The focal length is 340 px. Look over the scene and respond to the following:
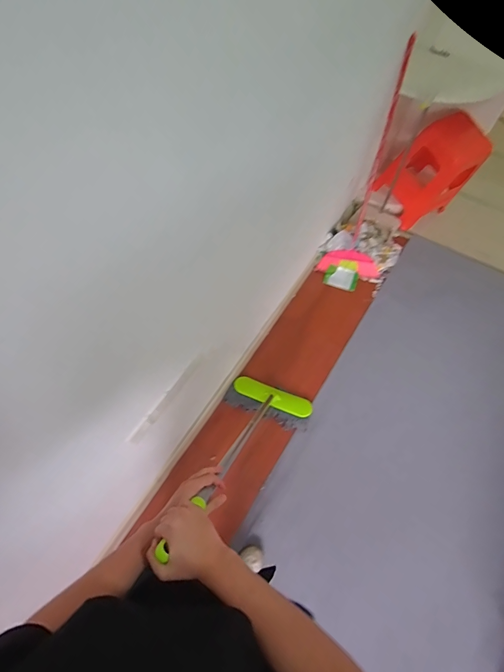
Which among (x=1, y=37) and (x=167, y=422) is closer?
(x=1, y=37)

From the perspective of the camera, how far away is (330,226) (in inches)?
69.20

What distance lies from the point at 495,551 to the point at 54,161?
1877 millimetres

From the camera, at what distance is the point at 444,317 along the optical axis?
1775 mm

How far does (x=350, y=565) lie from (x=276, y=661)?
1.286 meters

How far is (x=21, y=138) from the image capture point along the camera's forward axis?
1.296 feet

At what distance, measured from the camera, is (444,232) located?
2.129 meters

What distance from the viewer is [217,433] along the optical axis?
5.118 feet

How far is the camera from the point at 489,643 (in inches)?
47.40

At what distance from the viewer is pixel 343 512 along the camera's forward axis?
1.523m

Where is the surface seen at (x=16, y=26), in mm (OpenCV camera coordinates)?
(-214, -281, 306)

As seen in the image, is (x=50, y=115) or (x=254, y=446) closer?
(x=50, y=115)

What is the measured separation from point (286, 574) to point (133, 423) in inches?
38.93

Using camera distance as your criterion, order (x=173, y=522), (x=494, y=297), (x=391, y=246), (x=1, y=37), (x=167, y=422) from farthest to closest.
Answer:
(x=391, y=246) > (x=494, y=297) > (x=167, y=422) > (x=173, y=522) > (x=1, y=37)

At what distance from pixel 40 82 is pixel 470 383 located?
1907 millimetres

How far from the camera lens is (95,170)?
1.702ft

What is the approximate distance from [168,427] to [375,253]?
1.418m

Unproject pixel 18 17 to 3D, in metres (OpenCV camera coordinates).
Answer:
(-0.210, -0.287, 0.303)

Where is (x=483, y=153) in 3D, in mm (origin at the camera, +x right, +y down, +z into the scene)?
(1118, -884, 1628)

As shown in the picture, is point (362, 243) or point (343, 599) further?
point (362, 243)

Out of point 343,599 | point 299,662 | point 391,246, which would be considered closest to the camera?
point 299,662

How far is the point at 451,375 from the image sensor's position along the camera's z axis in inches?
67.34

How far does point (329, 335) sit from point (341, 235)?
0.540 meters
